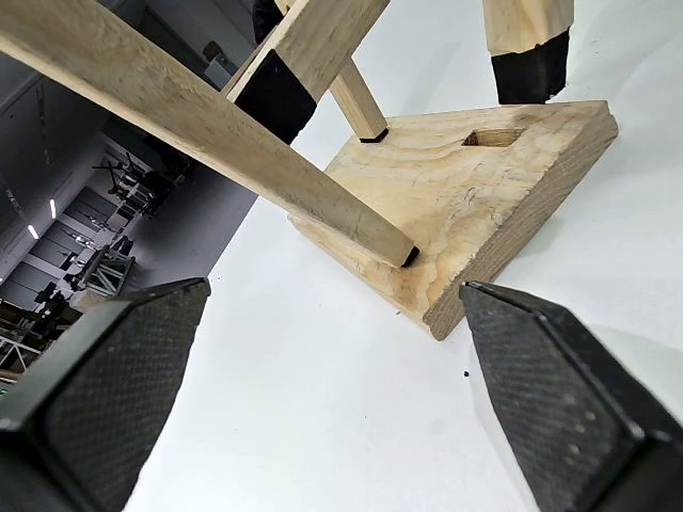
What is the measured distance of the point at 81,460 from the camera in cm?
7.0

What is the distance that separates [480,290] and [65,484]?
0.352 feet

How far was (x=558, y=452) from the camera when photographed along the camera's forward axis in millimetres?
71

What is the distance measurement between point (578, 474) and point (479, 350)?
35 millimetres

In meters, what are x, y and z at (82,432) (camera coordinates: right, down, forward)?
(-0.056, 0.035, 0.070)

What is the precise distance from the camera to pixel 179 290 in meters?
0.086

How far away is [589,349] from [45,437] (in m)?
0.108

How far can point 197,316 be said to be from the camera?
0.317ft

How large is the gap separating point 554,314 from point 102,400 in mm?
101

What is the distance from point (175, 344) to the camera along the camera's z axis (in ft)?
0.277

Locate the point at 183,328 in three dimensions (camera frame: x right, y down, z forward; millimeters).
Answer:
(-43, 15, 88)

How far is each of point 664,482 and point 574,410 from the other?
1.8 cm

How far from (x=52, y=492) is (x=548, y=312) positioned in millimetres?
109

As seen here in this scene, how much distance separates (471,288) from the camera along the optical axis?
9.6 cm

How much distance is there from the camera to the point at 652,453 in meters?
0.055

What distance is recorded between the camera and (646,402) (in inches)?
2.39

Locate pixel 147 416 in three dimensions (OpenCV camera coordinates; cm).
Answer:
(-4.7, 3.5, 7.9)

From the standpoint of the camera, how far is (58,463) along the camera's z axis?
0.064 metres
